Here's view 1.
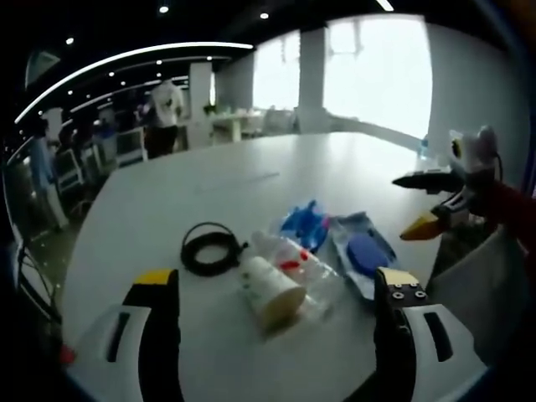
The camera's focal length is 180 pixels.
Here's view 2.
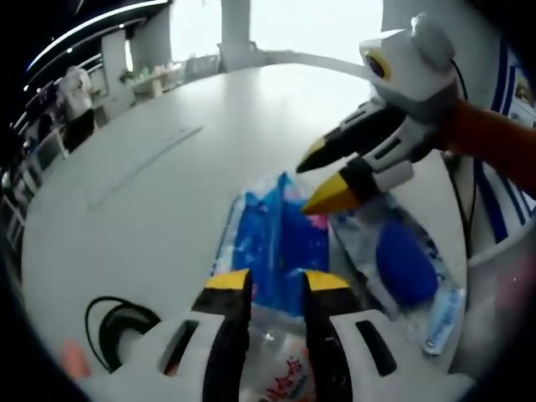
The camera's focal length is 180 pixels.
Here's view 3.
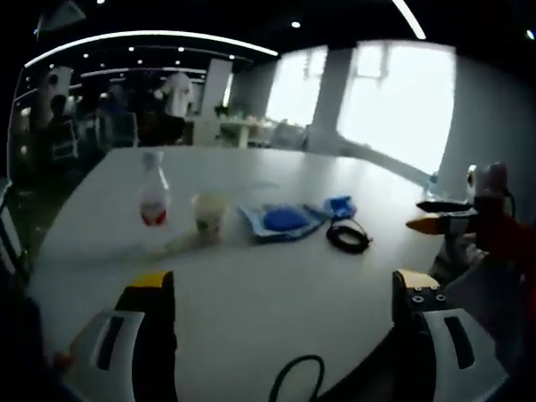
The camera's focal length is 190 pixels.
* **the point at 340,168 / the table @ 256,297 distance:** 45.0 inches.
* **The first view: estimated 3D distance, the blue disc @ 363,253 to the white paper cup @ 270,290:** 7.8 inches.
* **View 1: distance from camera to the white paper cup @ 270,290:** 7.2 inches.
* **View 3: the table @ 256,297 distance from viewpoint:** 10.1 inches.
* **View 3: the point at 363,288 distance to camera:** 11.6 inches.
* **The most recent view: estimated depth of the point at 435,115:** 55.9 inches.
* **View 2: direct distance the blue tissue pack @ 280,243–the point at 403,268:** 5.1 inches.
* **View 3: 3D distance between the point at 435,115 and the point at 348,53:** 73.5 inches.
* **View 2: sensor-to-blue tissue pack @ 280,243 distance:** 6.2 inches.
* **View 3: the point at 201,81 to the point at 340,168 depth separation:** 139.1 inches.
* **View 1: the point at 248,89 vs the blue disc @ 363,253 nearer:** The blue disc @ 363,253.
